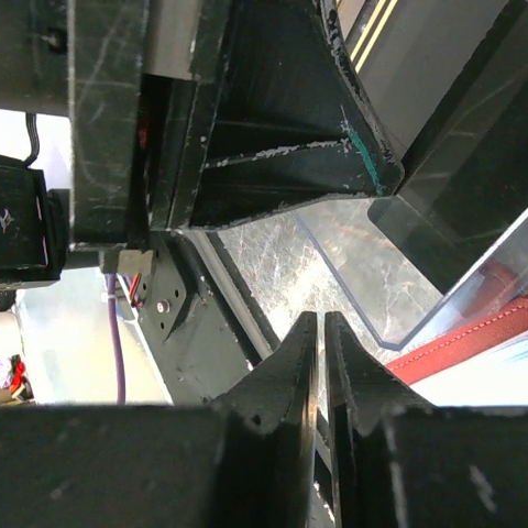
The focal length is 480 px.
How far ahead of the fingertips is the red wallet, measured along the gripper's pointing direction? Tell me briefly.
Looks like 0.013 meters.

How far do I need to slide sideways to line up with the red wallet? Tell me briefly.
Approximately 0.072 meters right.

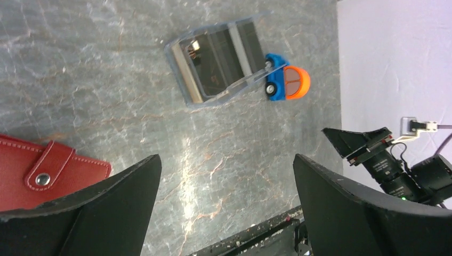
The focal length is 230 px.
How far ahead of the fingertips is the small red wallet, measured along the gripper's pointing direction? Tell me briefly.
Looks like 0.014 meters.

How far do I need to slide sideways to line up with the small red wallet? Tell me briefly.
Approximately 0.155 meters left.

